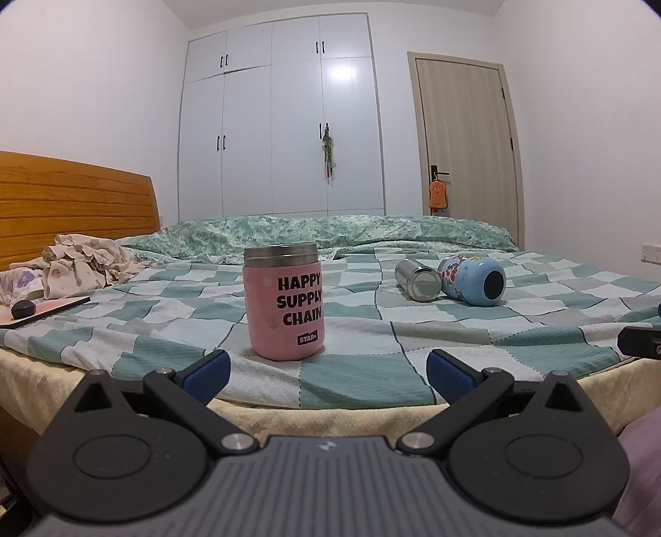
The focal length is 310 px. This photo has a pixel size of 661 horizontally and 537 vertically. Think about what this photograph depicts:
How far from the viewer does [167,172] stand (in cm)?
213.1

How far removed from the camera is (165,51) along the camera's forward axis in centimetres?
177.6

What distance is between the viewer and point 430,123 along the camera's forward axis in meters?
2.11

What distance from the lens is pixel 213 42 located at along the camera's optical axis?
207.5 cm

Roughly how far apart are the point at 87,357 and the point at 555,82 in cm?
258.7

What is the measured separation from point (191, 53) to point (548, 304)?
3155 millimetres

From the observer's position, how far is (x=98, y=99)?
3.971 feet

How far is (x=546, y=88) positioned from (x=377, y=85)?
133.7 centimetres

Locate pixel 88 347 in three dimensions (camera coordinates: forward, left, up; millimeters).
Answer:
(275, 284, -84)

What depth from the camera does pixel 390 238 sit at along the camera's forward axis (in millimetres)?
1108

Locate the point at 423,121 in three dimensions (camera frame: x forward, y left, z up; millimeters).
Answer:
(2110, -734, 1199)

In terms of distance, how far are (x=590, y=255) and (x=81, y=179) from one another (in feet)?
9.56

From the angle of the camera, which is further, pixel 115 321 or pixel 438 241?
pixel 438 241

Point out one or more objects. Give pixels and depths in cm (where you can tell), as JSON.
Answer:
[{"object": "steel cup", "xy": [417, 280], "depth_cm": 50.3}, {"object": "blue printed cup", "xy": [475, 280], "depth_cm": 43.0}, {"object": "bed", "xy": [517, 331], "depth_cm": 27.8}, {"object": "black knob", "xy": [25, 310]}, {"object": "pink cup", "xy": [284, 302], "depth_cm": 27.7}, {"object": "wooden headboard", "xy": [74, 203], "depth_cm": 110.2}]

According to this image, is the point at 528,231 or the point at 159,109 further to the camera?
the point at 528,231

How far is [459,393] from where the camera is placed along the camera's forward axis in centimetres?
10.5

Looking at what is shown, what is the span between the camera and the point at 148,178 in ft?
5.99

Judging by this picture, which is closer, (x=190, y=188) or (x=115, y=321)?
(x=115, y=321)
